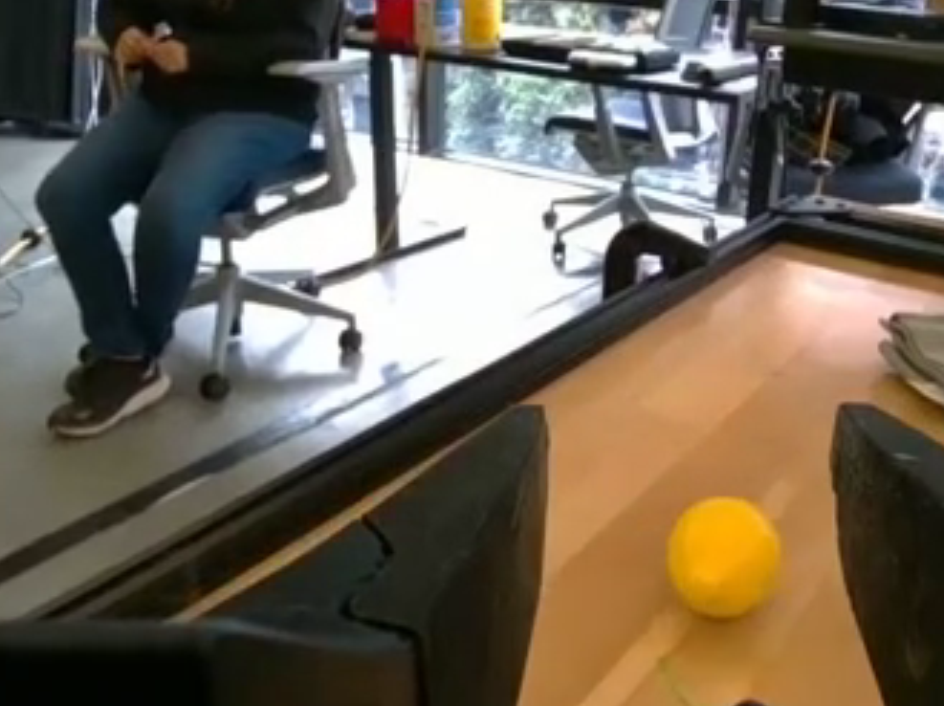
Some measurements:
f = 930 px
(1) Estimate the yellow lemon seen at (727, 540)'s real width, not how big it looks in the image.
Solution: It's about 4.2 centimeters across.
